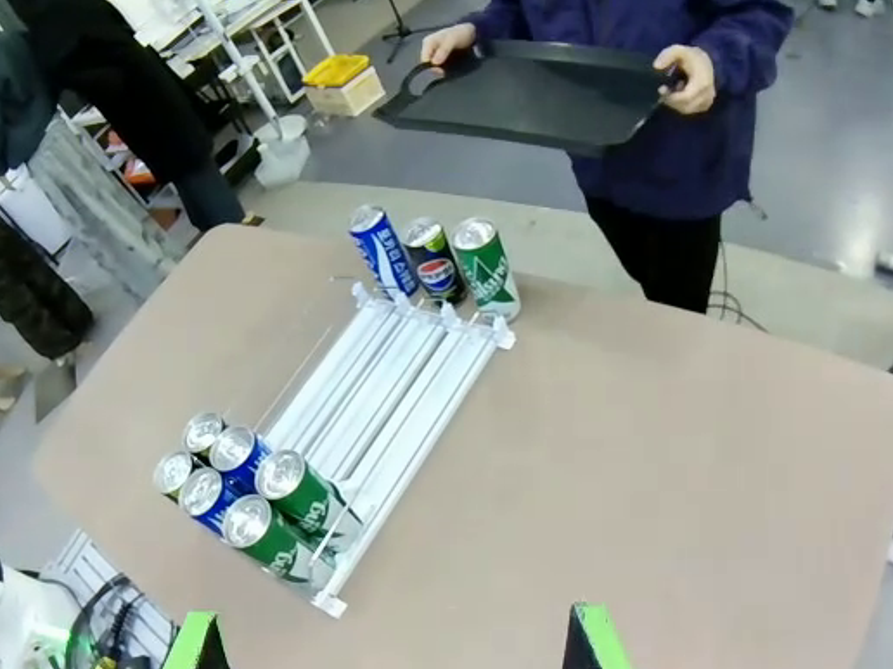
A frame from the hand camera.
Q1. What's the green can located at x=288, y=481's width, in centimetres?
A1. 5.3 cm

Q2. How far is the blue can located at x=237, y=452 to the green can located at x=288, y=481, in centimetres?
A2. 7.6 cm

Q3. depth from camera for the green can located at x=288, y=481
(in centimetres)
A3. 55.7 cm

